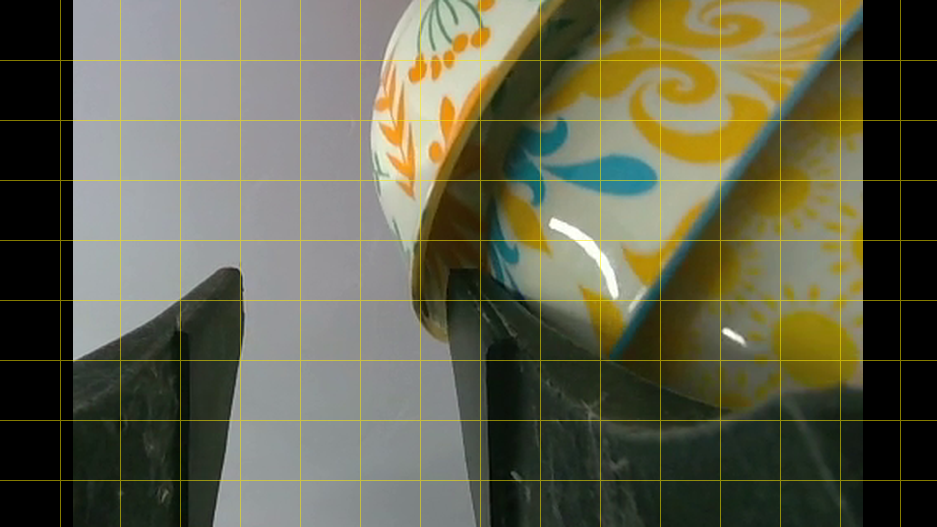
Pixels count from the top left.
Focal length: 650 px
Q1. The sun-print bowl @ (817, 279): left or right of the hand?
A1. Right.

